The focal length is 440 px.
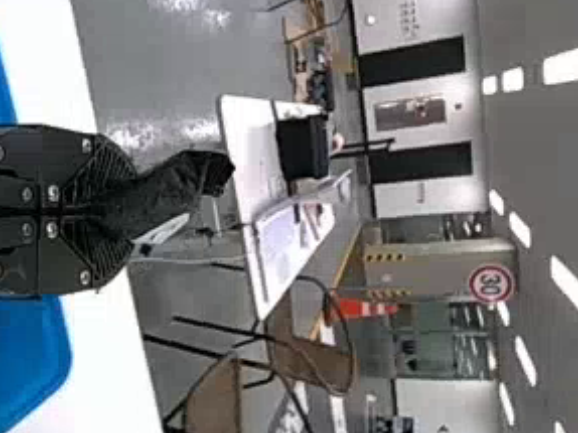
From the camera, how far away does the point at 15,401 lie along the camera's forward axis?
0.334 metres

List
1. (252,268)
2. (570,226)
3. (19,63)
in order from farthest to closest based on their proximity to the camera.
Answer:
(570,226) > (252,268) > (19,63)

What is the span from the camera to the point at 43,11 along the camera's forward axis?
0.474 m

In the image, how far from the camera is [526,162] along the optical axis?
5.955 metres

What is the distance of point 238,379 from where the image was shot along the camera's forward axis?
5.392ft

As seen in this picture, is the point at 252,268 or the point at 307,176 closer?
the point at 252,268

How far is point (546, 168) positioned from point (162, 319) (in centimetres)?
494.7

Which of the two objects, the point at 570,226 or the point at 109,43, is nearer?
the point at 109,43

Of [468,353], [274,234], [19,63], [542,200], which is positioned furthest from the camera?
[468,353]

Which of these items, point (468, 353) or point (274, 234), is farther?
point (468, 353)

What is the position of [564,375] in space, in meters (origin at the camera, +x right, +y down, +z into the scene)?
(3.268, 1.890, 5.244)

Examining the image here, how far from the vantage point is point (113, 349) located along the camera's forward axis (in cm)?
53.6

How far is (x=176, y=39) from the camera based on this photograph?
243.2cm

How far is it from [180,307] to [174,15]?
1.626 m

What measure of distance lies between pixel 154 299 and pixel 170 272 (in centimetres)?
17.0

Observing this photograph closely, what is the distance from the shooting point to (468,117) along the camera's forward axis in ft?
27.994

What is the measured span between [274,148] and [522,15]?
5.497 meters

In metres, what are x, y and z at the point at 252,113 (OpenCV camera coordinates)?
(-0.107, -0.302, 1.275)

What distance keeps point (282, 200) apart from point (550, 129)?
4.637m

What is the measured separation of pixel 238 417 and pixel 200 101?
177.2 centimetres

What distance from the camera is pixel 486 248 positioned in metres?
7.249

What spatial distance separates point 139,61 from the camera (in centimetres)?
208.0

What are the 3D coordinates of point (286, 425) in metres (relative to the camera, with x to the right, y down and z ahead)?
(-0.018, 1.606, 3.347)
